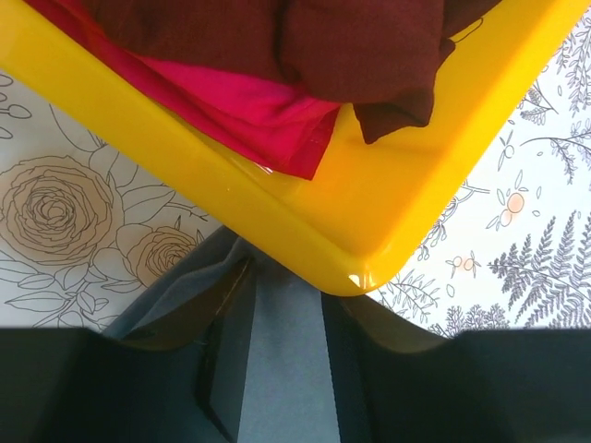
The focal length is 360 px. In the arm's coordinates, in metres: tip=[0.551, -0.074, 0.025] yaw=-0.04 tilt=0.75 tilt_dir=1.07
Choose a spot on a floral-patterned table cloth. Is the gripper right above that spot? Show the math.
Floral-patterned table cloth: at (93, 228)
Spot straight below the gripper: (281, 265)
Error right in the picture ≈ -0.070 m
Error up in the picture ≈ 0.020 m
Picture right, in the arm's axes = (cos(yaw), sin(yaw)) = (cos(-0.04), sin(-0.04)) = (0.999, -0.040)
Picture up, in the arm's axes = (-sin(yaw), cos(yaw)) = (0.040, 0.999)
Move = error right × picture right + error up × picture up = -0.070 × (0.999, -0.040) + 0.020 × (0.040, 0.999) = (-0.069, 0.023) m
Goal = tip + move = (0.551, -0.074) + (-0.069, 0.023) = (0.482, -0.051) m
Length of the move = √((-0.069)² + 0.023²) = 0.073 m
Lined up (within 0.02 m)? 0.073 ≥ 0.02, so no
